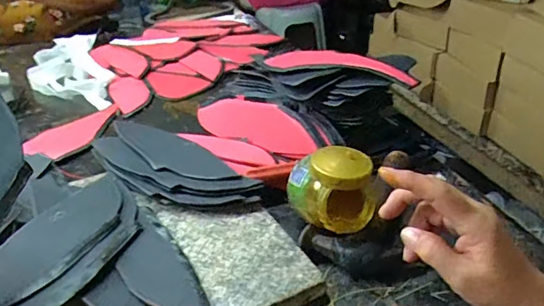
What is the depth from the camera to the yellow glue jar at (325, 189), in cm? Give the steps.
Edge pixels: (286, 189), (373, 189)
True size parallel to the image plane: about 8.0 cm
Apparent size = 373 - 286 = 87 px
Focal length: about 460 px
Distance from the camera = focal length * true size / apparent size = 460 * 8.0 / 87 = 42.3 cm
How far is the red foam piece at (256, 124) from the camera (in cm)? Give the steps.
Edge pixels: (197, 110), (317, 145)
True size parallel to the image plane: about 16.6 cm
Apparent size = sqrt((317 - 197)^2 + (145 - 110)^2) = 125 px
Distance from the camera = focal length * true size / apparent size = 460 * 16.6 / 125 = 61.1 cm
